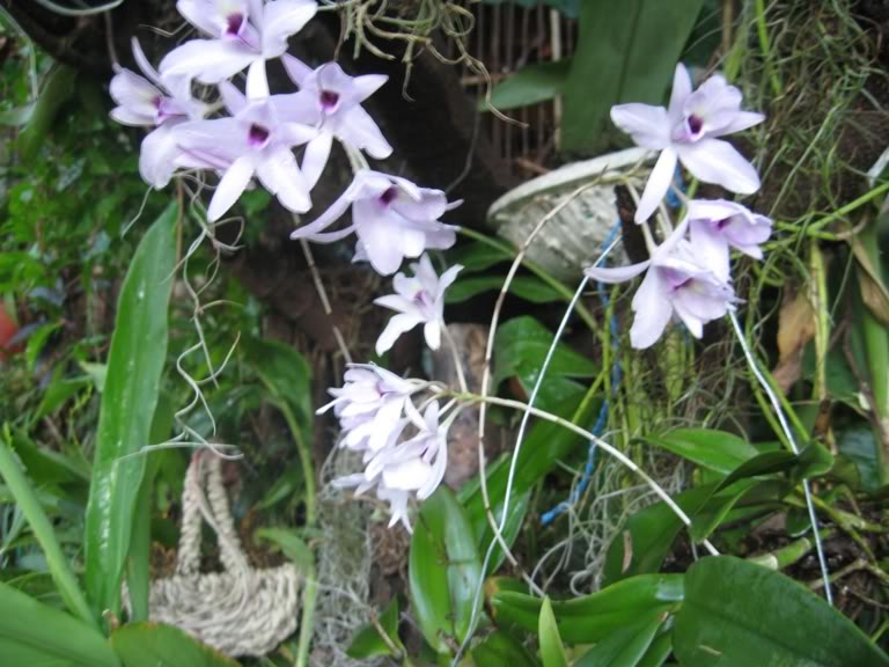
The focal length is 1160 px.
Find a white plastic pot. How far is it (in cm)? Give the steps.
Position in the image: (574, 218)
Opposite edges: (514, 244), (652, 155)
Size in the image = sqrt((652 - 514)^2 + (244 - 155)^2) = 164 px
Actual size: about 15.5 cm
Distance = focal length * actual size / size in the image = 1160 * 15.5 / 164 = 109.6 cm
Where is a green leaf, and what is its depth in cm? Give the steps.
Position in the image: (130, 409)
Opposite edges: (98, 610), (171, 204)
Size in the image = sqrt((171 - 98)^2 + (610 - 204)^2) = 413 px
Actual size: about 33.2 cm
Distance = focal length * actual size / size in the image = 1160 * 33.2 / 413 = 93.2 cm
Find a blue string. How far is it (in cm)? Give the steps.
Position in the image: (601, 410)
Opposite edges: (552, 521), (619, 220)
Size in the image = sqrt((619 - 552)^2 + (521 - 220)^2) = 308 px
Actual size: about 27.7 cm
Distance = focal length * actual size / size in the image = 1160 * 27.7 / 308 = 104.3 cm
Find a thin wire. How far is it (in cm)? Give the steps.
Position in the image: (518, 449)
Opposite edges: (452, 665), (618, 237)
Size in the image = sqrt((618 - 452)^2 + (665 - 237)^2) = 459 px
Actual size: about 33.3 cm
Distance = focal length * actual size / size in the image = 1160 * 33.3 / 459 = 84.2 cm
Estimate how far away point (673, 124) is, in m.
0.73
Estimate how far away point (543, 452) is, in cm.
97.8
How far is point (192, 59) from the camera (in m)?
0.69
